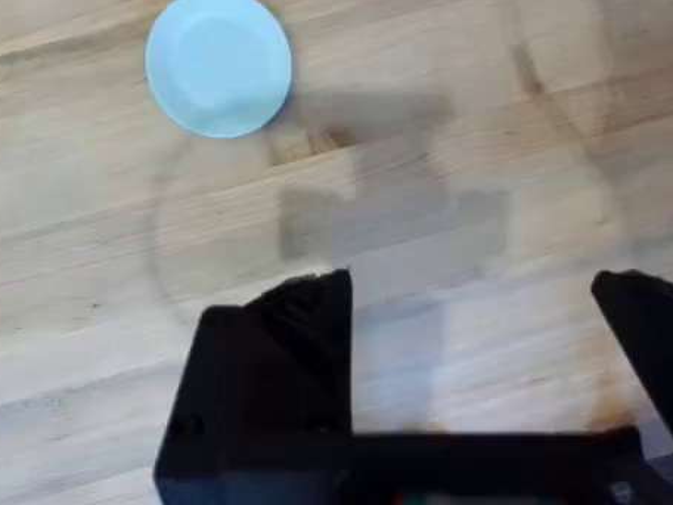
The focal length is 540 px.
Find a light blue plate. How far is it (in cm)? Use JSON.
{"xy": [219, 62], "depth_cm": 43.1}
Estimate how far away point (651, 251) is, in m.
0.48
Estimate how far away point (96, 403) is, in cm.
47.2
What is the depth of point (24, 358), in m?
0.46
